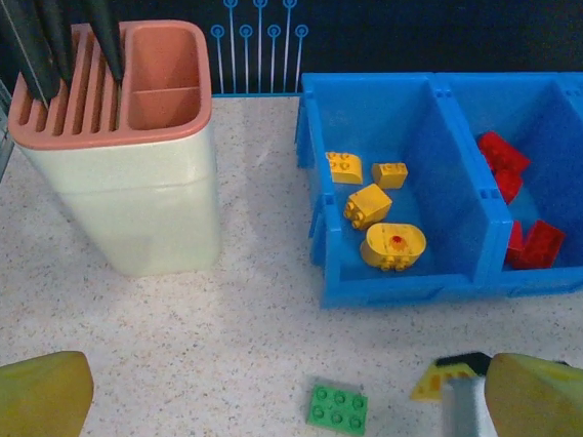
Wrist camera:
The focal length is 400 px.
Question: If the blue plastic tray at <420, 120> were pushed sideways toward the image's nearest edge, would it go right or left?
Answer: right

Question: To get the green brick at <338, 410> closer to the gripper, should someone slide it right or left in the camera image?
Answer: left

